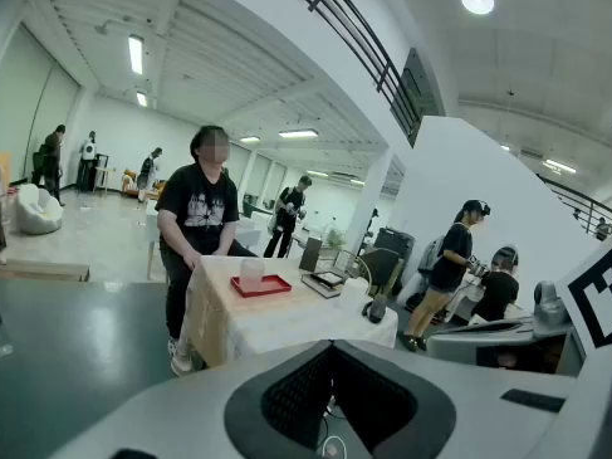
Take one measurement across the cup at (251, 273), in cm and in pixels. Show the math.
Real size ~ 10.1 cm
Edges: (251, 258), (251, 291)
Size in the image = 291 - 258 = 33 px
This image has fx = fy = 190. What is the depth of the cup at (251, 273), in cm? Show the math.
Distance from the camera = focal length * real size / size in the image = 190 * 10.1 / 33 = 58.2 cm
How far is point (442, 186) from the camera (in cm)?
308.4
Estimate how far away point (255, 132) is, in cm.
454.5
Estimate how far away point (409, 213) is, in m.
3.40
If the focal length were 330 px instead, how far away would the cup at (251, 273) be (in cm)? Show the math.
Distance from the camera = focal length * real size / size in the image = 330 * 10.1 / 33 = 101.0 cm
